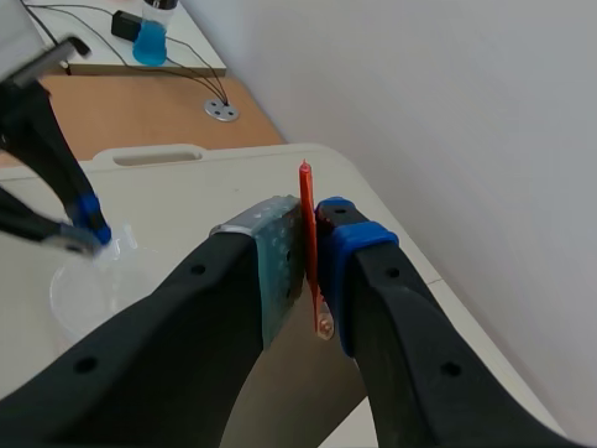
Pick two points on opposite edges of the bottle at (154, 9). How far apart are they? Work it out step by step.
True size: about 6.0 cm
Edges: (142, 7), (172, 13)
Size in pixels = sqrt((172 - 142)^2 + (13 - 7)^2) = 31 px
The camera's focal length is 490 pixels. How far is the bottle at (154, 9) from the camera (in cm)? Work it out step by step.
Distance = focal length * true size / size in pixels = 490 * 6.0 / 31 = 94.8 cm
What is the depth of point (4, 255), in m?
0.418
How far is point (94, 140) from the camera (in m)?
0.836
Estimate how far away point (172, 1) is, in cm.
95.8
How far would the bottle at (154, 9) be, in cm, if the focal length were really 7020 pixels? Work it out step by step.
Distance = focal length * true size / size in pixels = 7020 * 6.0 / 31 = 1358.7 cm
